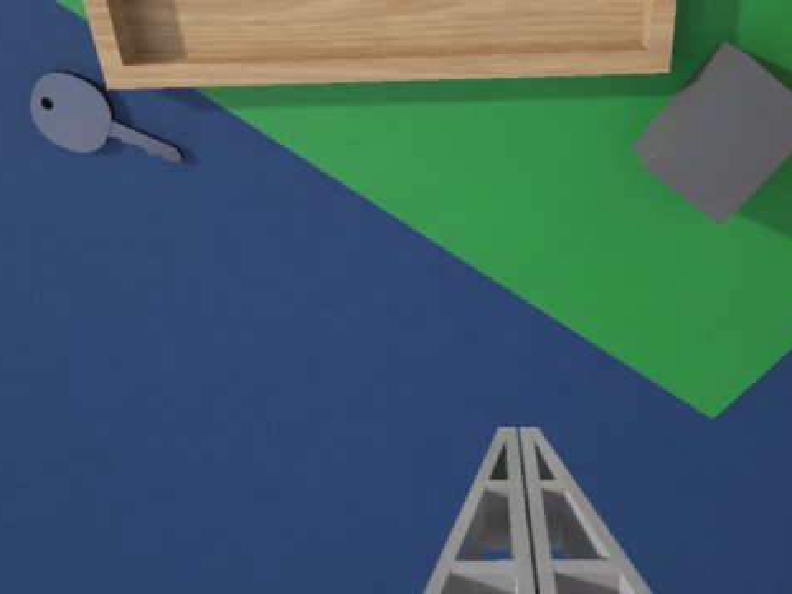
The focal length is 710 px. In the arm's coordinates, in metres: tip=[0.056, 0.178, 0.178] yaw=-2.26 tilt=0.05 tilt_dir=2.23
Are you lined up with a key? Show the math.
Key: pixel (86, 117)
Going straight down, the gripper lands at: (505, 267)
Error right in the image: about -0.138 m
Error up in the image: about 0.057 m
Image right, in the arm's axes = (cos(yaw), sin(yaw)) = (cos(-2.26), sin(-2.26)) = (-0.636, -0.772)
Image up, in the arm's axes = (-sin(yaw), cos(yaw)) = (0.772, -0.636)
Move = error right * image right + error up * image up = -0.138 * (-0.636, -0.772) + 0.057 * (0.772, -0.636) = (0.132, 0.070) m
New position = tip + move = (0.056, 0.178) + (0.132, 0.070) = (0.188, 0.248) m
Distance to move = sqrt(0.132^2 + 0.070^2) = 0.149 m
Lined up (within 0.02 m)? 0.149 >= 0.02, so no
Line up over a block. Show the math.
Block: pixel (725, 132)
Going straight down, the gripper lands at: (505, 267)
Error right in the image: about 0.064 m
Error up in the image: about 0.056 m
Image right, in the arm's axes = (cos(yaw), sin(yaw)) = (cos(-2.26), sin(-2.26)) = (-0.636, -0.772)
Image up, in the arm's axes = (-sin(yaw), cos(yaw)) = (0.772, -0.636)
Move = error right * image right + error up * image up = 0.064 * (-0.636, -0.772) + 0.056 * (0.772, -0.636) = (0.003, -0.085) m
New position = tip + move = (0.056, 0.178) + (0.003, -0.085) = (0.059, 0.093) m
Distance to move = sqrt(0.003^2 + (-0.085)^2) = 0.085 m
Lined up before moving (within 0.02 m)? 0.085 >= 0.02, so no
